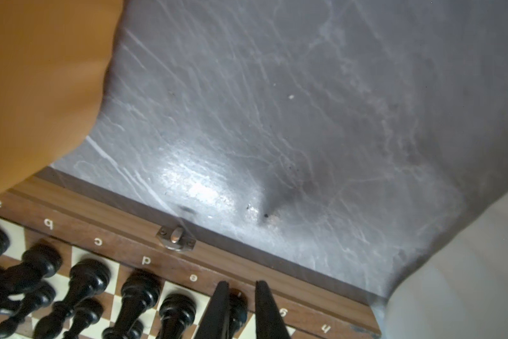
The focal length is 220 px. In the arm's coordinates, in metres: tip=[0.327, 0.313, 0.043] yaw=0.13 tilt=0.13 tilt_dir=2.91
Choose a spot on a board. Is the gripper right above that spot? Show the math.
Board: pixel (332, 327)
Where the gripper would land: (245, 245)
Offset right in the image ≈ 0.050 m
Offset up in the image ≈ -0.036 m
Image right, in the arm's axes = (cos(yaw), sin(yaw)) = (cos(0.13), sin(0.13)) = (0.992, 0.130)
Image up, in the arm's axes = (-sin(yaw), cos(yaw)) = (-0.130, 0.992)
Move = offset right × image right + offset up × image up = 0.050 × (0.992, 0.130) + (-0.036) × (-0.130, 0.992) = (0.054, -0.029) m
Goal = tip + move = (0.327, 0.313) + (0.054, -0.029) = (0.381, 0.284) m
Distance to move = √(0.054² + (-0.029)²) = 0.061 m
Lined up (within 0.02 m)? 0.061 ≥ 0.02, so no
